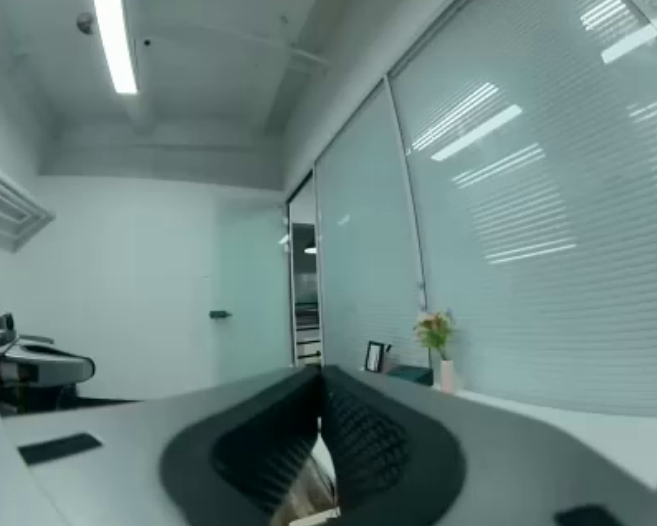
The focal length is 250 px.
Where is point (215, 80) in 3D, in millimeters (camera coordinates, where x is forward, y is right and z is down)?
(2318, -1319, -2119)

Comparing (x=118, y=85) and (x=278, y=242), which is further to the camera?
(x=278, y=242)

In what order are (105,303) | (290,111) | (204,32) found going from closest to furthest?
(204,32) → (105,303) → (290,111)

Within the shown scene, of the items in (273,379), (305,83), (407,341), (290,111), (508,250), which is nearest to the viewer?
(273,379)

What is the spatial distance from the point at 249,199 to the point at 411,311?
2.525m

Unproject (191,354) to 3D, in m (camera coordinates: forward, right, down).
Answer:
(2.362, -1.432, 0.984)

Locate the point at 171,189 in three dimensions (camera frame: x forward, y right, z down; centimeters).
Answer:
(259.0, -187.8, -85.6)

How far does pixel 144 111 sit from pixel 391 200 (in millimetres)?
3160

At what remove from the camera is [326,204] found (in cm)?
205.2

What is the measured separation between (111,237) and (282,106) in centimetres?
267.1

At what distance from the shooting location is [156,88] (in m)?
2.178

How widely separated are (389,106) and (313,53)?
1.697 m

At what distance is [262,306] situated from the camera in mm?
2795

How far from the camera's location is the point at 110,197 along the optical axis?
2249mm

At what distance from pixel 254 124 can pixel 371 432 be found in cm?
384.6

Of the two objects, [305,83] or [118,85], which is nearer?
[118,85]

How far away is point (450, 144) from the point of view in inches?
36.09

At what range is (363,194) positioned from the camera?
5.073 ft

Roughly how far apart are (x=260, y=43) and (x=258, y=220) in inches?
79.21

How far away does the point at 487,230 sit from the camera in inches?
31.39

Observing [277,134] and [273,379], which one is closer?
[273,379]

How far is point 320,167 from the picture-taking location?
2.216m

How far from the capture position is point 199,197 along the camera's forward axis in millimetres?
2723
